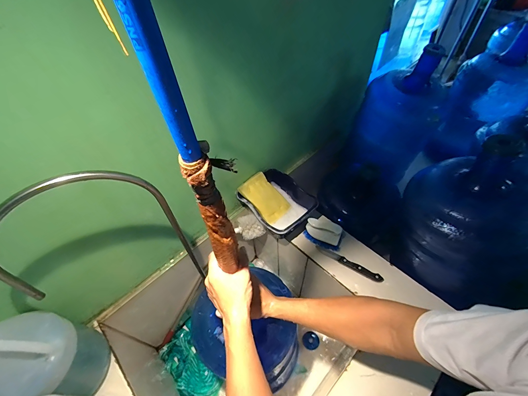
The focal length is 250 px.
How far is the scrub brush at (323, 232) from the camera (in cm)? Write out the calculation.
Opposite edges: (305, 225), (341, 238)
Real span across the view ≈ 10.5 cm
Apparent span = √((341 − 305)² + (238 − 225)²) = 38 px
Depth = focal length × real span ÷ apparent span = 250 × 10.5 ÷ 38 = 69.1 cm
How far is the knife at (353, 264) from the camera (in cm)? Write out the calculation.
Opposite edges: (315, 247), (383, 281)
Real span across the view ≈ 19.9 cm
Apparent span = √((383 − 315)² + (281 − 247)²) = 76 px
Depth = focal length × real span ÷ apparent span = 250 × 19.9 ÷ 76 = 65.5 cm
